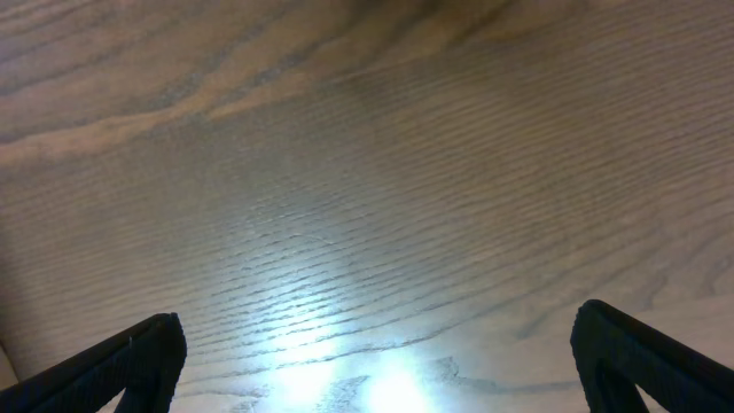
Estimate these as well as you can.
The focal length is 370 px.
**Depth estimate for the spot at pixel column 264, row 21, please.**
20.3cm

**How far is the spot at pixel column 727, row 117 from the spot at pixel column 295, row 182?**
24.3cm

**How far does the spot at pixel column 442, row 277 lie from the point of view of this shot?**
22.5cm

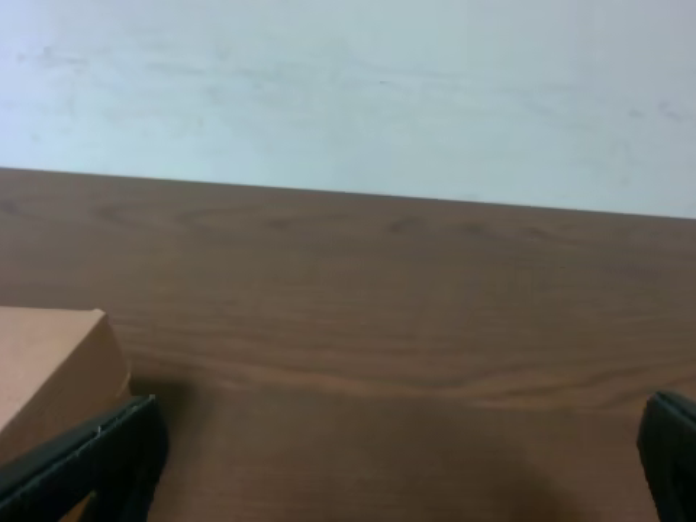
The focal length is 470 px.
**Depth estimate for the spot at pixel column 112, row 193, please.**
58.5cm

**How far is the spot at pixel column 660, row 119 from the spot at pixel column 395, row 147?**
31.8cm

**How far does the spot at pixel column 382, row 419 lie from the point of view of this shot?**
30.4cm

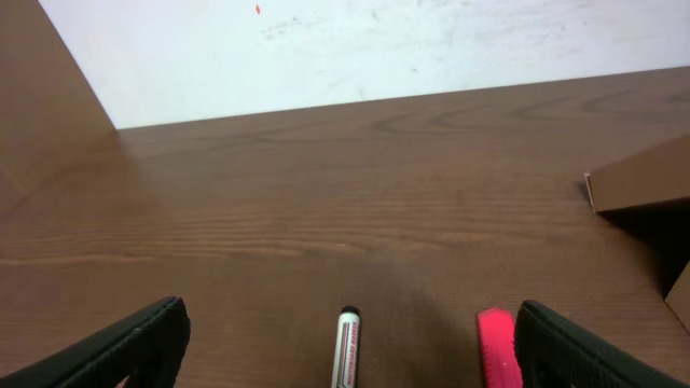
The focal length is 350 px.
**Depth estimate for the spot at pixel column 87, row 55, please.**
59.2cm

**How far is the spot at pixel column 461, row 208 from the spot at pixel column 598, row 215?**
12.0cm

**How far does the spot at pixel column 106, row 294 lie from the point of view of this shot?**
33.5cm

